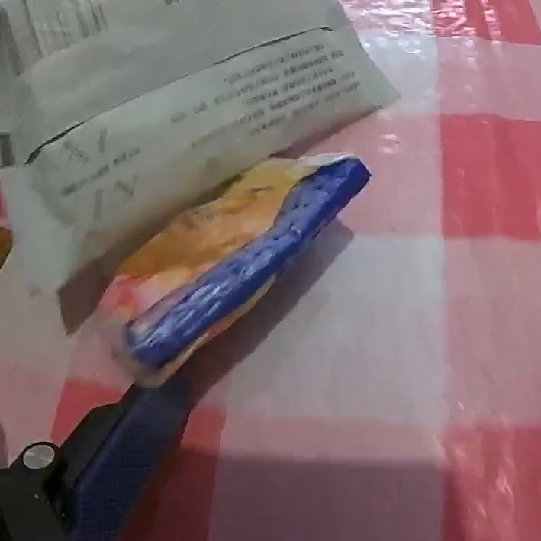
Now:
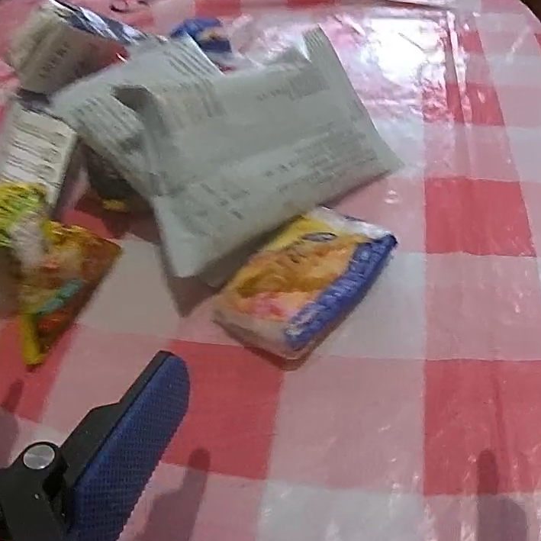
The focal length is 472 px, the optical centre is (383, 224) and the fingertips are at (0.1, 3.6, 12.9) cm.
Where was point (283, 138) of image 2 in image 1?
[205, 61]
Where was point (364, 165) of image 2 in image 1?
[338, 97]
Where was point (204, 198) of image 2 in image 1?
[70, 164]
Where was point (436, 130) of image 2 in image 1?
[452, 47]
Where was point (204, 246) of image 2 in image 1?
[71, 242]
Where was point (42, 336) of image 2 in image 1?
out of view
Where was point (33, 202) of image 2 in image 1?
out of view
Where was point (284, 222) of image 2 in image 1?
[208, 192]
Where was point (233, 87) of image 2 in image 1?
out of view
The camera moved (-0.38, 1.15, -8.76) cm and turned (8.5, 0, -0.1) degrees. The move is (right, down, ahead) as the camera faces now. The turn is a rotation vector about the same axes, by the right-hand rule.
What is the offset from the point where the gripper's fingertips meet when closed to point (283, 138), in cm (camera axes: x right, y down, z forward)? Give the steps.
Match in image 1: (205, 61)
Lens distortion: too large to triangulate
Depth by eye ≈ 21.9 cm
Right of the camera ≈ -4.8 cm
Down from the camera ≈ -4.1 cm
Offset = (right, down, depth) − fingertips = (-4.8, -4.1, 21.9) − (0.1, 3.6, 12.9) = (-4.9, -7.7, 9.0) cm
Is that point where the fingertips would close? no
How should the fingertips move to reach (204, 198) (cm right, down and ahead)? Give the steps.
Match in image 1: (70, 164)
Lens distortion: too large to triangulate
Depth by eye ≈ 19.2 cm
Right of the camera ≈ -7.7 cm
Down from the camera ≈ -1.1 cm
Offset = (right, down, depth) − fingertips = (-7.7, -1.1, 19.2) − (0.1, 3.6, 12.9) = (-7.8, -4.7, 6.3) cm
Is that point where the fingertips would close? no
